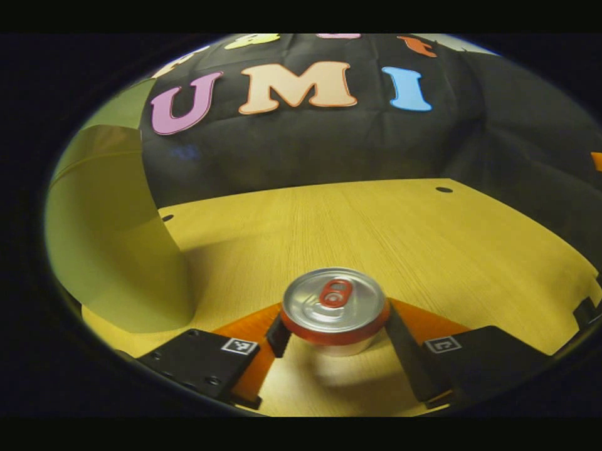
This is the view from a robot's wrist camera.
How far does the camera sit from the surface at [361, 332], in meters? About 0.096 m.
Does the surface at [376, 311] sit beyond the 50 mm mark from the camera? Yes.
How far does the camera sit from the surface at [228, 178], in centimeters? About 69.7 cm.
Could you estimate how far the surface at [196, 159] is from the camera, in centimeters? About 62.9 cm.
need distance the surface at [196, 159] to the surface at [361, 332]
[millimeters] About 770 mm.
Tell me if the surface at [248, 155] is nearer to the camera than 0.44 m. No.
